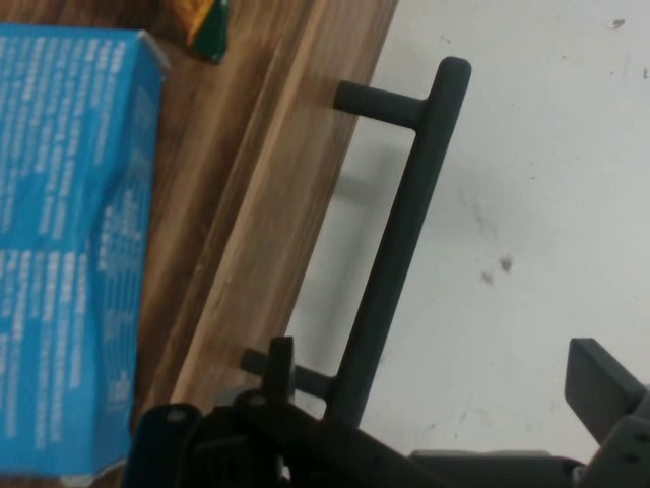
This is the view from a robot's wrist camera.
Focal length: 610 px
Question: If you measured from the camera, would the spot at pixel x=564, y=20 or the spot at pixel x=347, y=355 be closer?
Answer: the spot at pixel x=347, y=355

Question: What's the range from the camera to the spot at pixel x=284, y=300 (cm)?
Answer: roughly 30.7 centimeters

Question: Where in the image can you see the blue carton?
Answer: x=61, y=255

